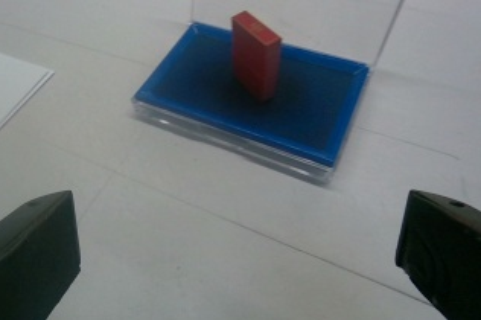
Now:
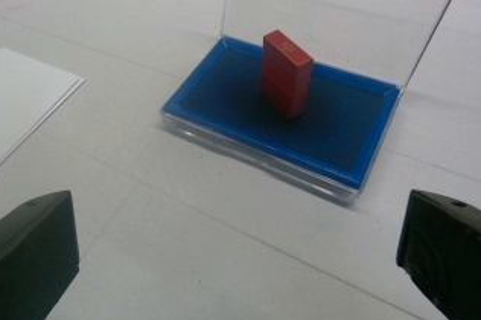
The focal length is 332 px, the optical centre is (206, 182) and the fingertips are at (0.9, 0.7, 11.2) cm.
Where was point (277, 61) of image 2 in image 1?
[246, 42]
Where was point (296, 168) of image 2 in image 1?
[270, 150]
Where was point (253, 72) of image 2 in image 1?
[224, 56]
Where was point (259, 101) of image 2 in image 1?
[231, 85]
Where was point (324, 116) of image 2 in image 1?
[297, 97]
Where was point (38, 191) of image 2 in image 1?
[9, 187]
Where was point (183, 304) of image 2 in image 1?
[163, 291]
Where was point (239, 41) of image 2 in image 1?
[210, 27]
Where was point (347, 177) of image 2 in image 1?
[322, 156]
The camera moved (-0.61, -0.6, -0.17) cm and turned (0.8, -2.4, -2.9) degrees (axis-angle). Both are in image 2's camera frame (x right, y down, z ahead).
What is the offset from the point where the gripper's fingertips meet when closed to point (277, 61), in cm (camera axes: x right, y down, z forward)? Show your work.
Same point in image 1: (246, 42)
Lens distortion: small
Without the rotation = (246, 42) rotated by (-0.8, 2.4, 2.9) degrees = (267, 49)
Shift in y = 49 - 61 = -12 px
Pixels from centre = 49 - 182 = -133 px
Depth = (focal length * move down - pixels from centre * move ahead) / shift = (332 * (-0.6) - (-133) * (-0.17)) / (-12) = (-199.2 - 22.61) / (-12) = -221.81 / (-12) = 18.5 cm
Right of the camera = (x - centre x) * depth / focal length = (277 - 206) * 18.5 / 332 = 4.0 cm
Down from the camera = (y - centre y) * depth / focal length = (61 - 182) * 18.5 / 332 = -6.7 cm
Offset = (right, down, depth) - fingertips = (4.0, -6.7, 18.5) - (0.9, 0.7, 11.2) = (3.1, -7.4, 7.3) cm
Between the fingers? no
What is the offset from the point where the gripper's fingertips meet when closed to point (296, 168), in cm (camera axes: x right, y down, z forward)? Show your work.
Same point in image 1: (270, 150)
Lens distortion: small
Without the rotation = (270, 150) rotated by (-0.8, 2.4, 2.9) degrees = (286, 158)
Shift in x = 286 - 296 = -10 px
Pixels from centre = 286 - 206 = 80 px
Depth = (focal length * move right - pixels from centre * move ahead) / shift = (332 * (-0.61) - 80 * (-0.17)) / (-10) = (-202.52 - (-13.6)) / (-10) = -188.92 / (-10) = 18.9 cm
Right of the camera = (x - centre x) * depth / focal length = (296 - 206) * 18.9 / 332 = 5.1 cm
Down from the camera = (y - centre y) * depth / focal length = (168 - 182) * 18.9 / 332 = -0.8 cm
Offset = (right, down, depth) - fingertips = (5.1, -0.8, 18.9) - (0.9, 0.7, 11.2) = (4.2, -1.5, 7.7) cm
Between the fingers? no
